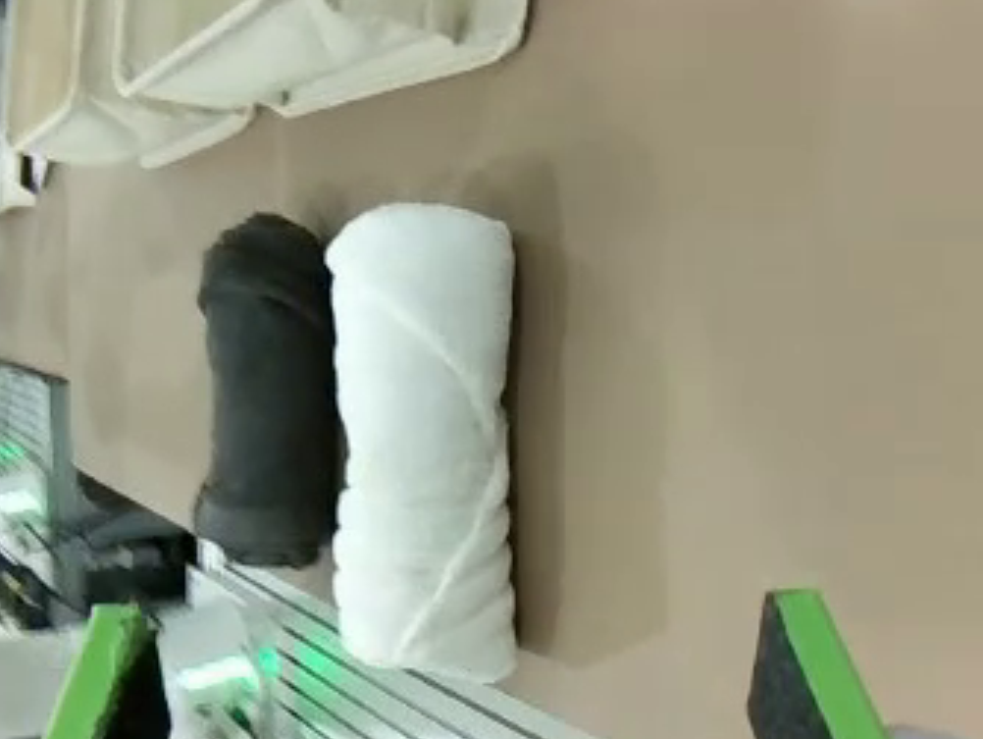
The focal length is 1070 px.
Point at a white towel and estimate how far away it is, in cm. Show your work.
Location: (422, 275)
Edges: (420, 207), (420, 669)
Span in pixels = 669 - 207 = 462 px
Physical span ~ 20.4 cm
Distance = focal length * physical span / span in pixels = 1070 * 20.4 / 462 = 47.2 cm
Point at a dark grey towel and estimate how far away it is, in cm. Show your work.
Location: (266, 504)
Edges: (266, 563), (271, 216)
Span in pixels = sqrt((271 - 266)**2 + (563 - 216)**2) = 347 px
Physical span ~ 20.6 cm
Distance = focal length * physical span / span in pixels = 1070 * 20.6 / 347 = 63.5 cm
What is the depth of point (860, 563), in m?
0.344
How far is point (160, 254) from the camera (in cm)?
92.1
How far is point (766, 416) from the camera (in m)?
0.379
